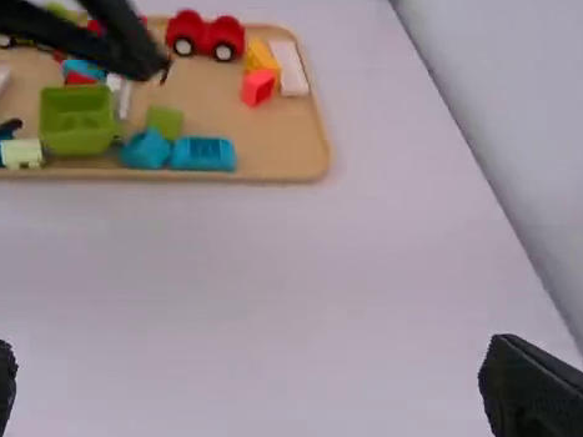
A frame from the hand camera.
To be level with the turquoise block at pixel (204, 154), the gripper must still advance 35.9cm.
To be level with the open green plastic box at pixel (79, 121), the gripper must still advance 37.8cm.
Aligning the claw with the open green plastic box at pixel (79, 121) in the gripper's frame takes 16.5cm to the left and 7.7cm down.
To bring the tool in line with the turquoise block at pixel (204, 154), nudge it left.
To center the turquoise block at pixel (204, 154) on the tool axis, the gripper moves 4.4cm to the left and 10.3cm down.
